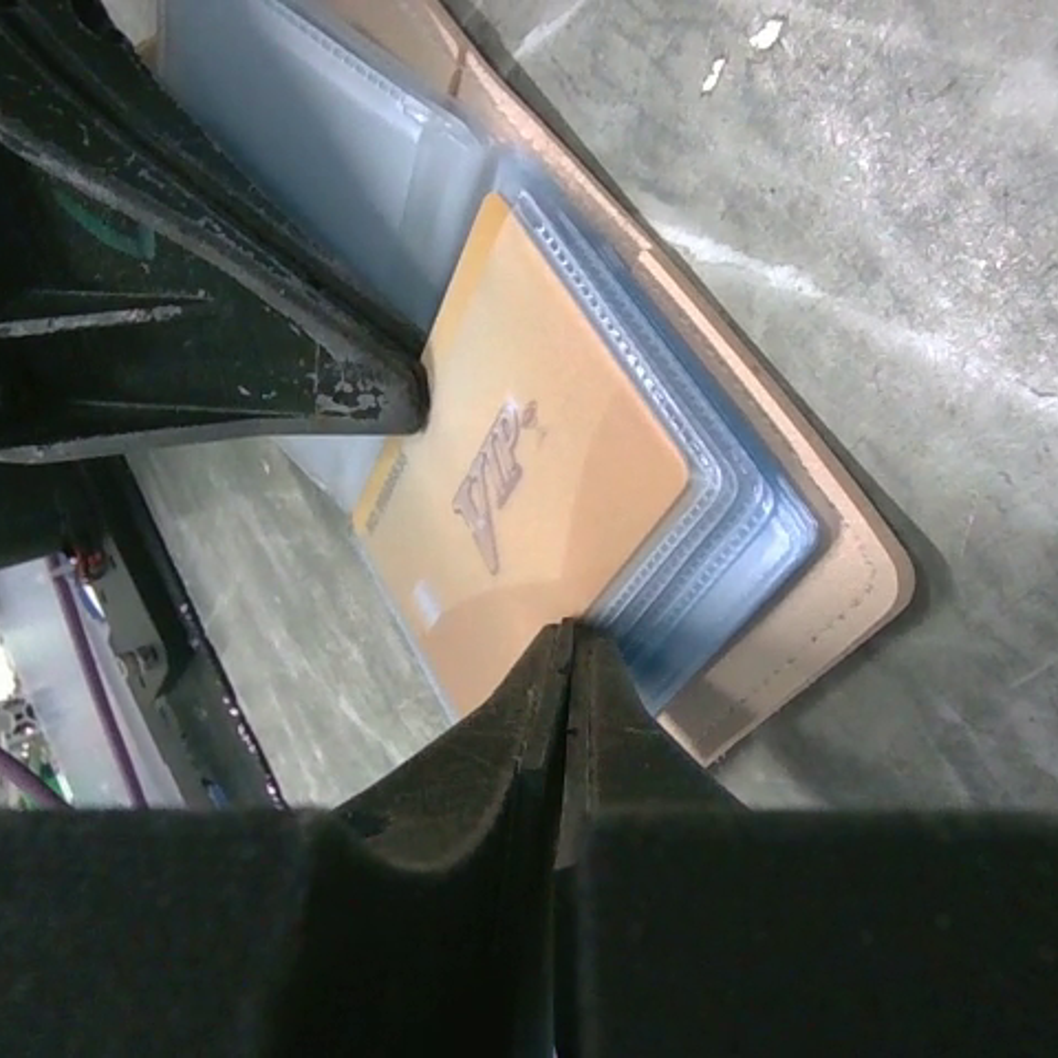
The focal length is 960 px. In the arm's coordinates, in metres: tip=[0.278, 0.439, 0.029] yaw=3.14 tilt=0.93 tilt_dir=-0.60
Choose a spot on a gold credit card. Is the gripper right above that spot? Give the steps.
Gold credit card: pixel (514, 505)
Going straight down, the gripper lands at: (640, 615)
Gap right in the picture ≈ -0.015 m
Gap up in the picture ≈ 0.019 m
Picture right, in the arm's axes = (cos(yaw), sin(yaw)) = (cos(3.14), sin(3.14)) = (-1.000, 0.002)
Picture up, in the arm's axes = (-sin(yaw), cos(yaw)) = (-0.002, -1.000)
Move = gap right · picture right + gap up · picture up = -0.015 · (-1.000, 0.002) + 0.019 · (-0.002, -1.000) = (0.015, -0.019) m
Goal = tip + move = (0.278, 0.439) + (0.015, -0.019) = (0.293, 0.420) m
Length of the move = √(0.015² + (-0.019)²) = 0.024 m
Lined up (within 0.02 m)? 0.024 ≥ 0.02, so no
